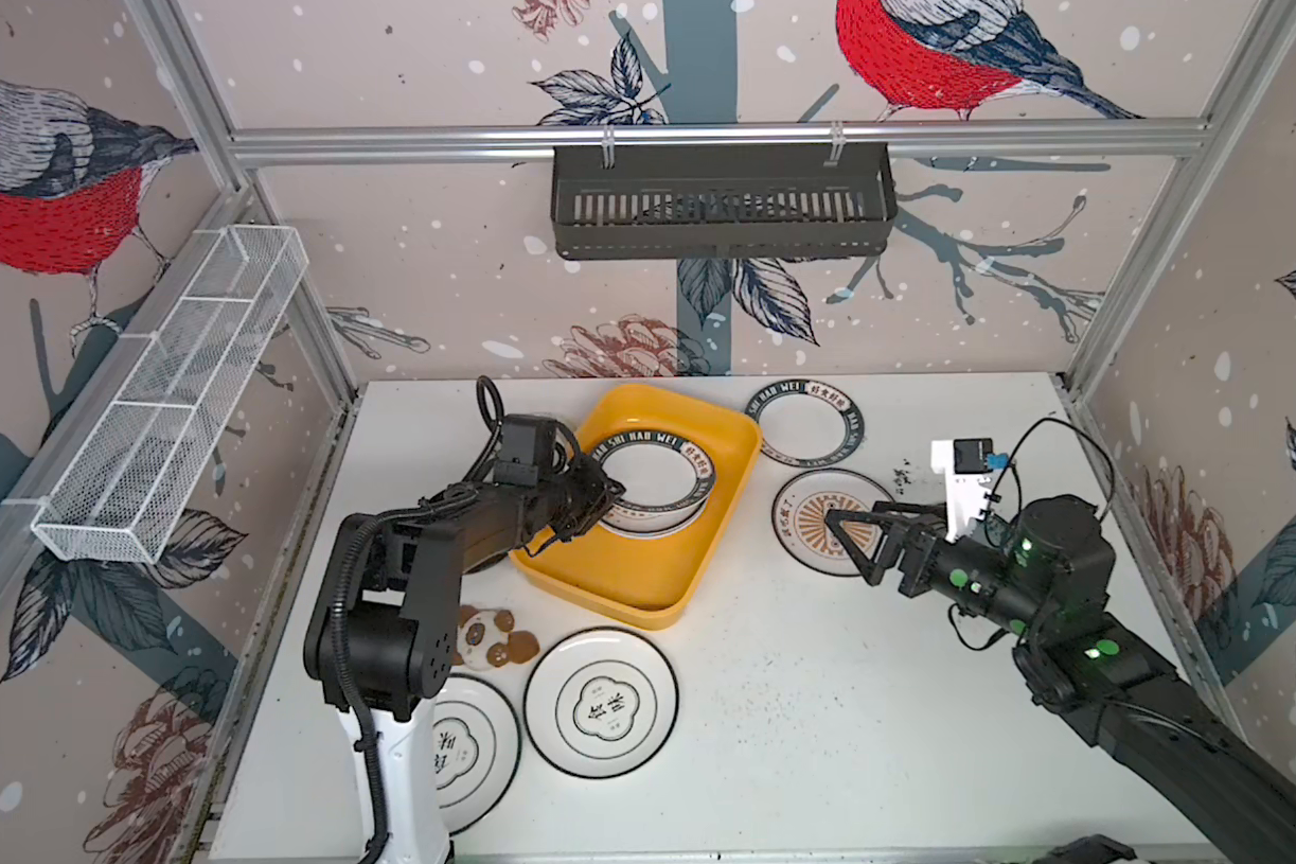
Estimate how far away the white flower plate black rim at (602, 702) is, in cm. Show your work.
Opposite edges: (547, 647), (656, 757)
Physical size ≈ 18.1 cm
Size in pixels = √((656 − 547)² + (757 − 647)²) = 155 px
Focal length ≈ 770 px
Distance from the camera = focal length × physical size ÷ size in pixels = 770 × 18.1 ÷ 155 = 89.9 cm
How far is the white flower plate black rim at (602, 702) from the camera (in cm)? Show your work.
Opposite edges: (547, 757), (656, 647)
Physical size ≈ 17.3 cm
Size in pixels = √((656 − 547)² + (757 − 647)²) = 155 px
Distance from the camera = focal length × physical size ÷ size in pixels = 770 × 17.3 ÷ 155 = 85.9 cm
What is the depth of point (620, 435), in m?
1.115
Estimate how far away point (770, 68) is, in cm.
90.9
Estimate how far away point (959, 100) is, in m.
0.939
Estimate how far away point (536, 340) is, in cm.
120.6
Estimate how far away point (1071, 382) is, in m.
1.247
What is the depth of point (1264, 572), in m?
0.873
